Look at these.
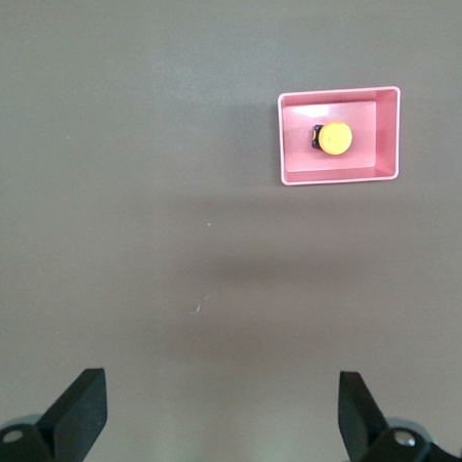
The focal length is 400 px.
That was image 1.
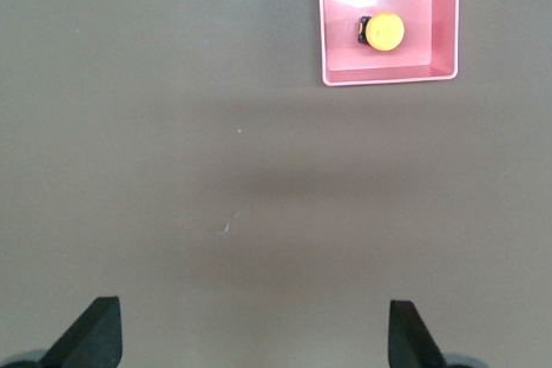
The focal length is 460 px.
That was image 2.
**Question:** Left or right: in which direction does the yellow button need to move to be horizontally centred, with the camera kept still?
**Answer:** left

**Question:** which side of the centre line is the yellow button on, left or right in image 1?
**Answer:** right

